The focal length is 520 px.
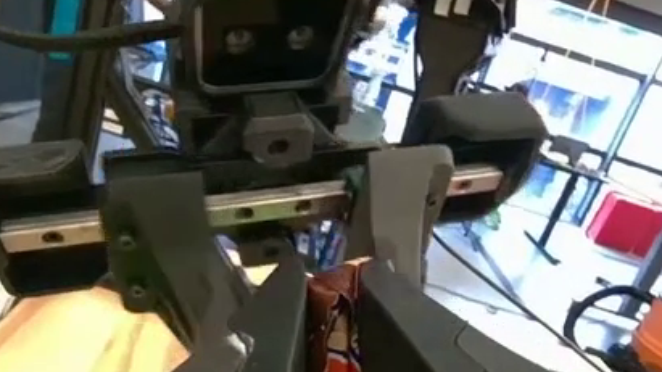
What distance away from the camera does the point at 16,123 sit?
339.1 centimetres

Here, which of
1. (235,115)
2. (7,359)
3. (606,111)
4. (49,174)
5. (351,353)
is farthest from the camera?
(606,111)

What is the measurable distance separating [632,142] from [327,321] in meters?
5.137

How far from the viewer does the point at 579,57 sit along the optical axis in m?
4.465

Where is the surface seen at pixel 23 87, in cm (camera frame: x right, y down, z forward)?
(-213.5, -68.3, 348.7)

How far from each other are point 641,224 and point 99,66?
4945mm

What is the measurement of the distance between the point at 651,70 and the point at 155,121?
4782 mm

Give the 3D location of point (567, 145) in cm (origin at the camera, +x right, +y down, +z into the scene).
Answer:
(192.0, -32.6, 444.6)

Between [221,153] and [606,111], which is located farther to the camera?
[606,111]

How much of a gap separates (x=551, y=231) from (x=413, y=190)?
4808 mm

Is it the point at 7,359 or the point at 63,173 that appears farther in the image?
the point at 7,359

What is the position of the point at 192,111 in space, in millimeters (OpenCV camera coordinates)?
(-43, -23, 160)

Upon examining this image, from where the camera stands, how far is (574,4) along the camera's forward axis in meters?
4.362

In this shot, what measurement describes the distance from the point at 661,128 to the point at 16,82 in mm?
4961

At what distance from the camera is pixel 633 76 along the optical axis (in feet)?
14.503

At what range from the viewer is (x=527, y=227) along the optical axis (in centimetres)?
465.2

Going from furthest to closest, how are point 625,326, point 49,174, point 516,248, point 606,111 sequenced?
point 606,111 → point 516,248 → point 625,326 → point 49,174

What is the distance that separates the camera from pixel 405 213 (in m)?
0.155

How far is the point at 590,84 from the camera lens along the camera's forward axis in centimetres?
450.6

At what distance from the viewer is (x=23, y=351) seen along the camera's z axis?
1.416ft

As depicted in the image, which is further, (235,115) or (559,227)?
(559,227)

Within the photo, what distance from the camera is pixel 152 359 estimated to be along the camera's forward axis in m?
0.479
